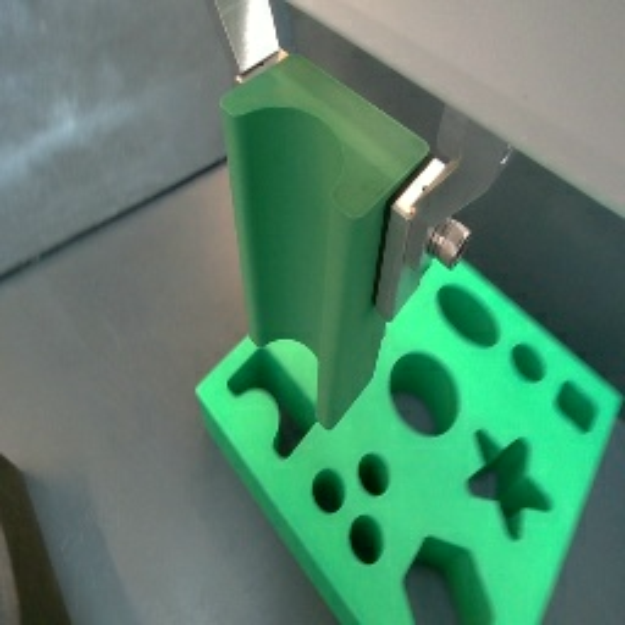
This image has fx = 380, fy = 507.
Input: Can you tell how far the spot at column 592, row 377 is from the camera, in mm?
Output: Roughly 297 millimeters from the viewpoint.
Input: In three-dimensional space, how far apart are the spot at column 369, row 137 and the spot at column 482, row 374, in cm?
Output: I get 22.8 centimeters.
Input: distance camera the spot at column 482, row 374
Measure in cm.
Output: About 29.2 centimeters from the camera.
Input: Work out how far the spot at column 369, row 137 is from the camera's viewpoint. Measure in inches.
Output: It's about 4.4 inches away.
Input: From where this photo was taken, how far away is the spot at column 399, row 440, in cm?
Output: Approximately 26.4 centimeters.
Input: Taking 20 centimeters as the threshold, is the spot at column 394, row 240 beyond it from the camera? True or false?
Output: false
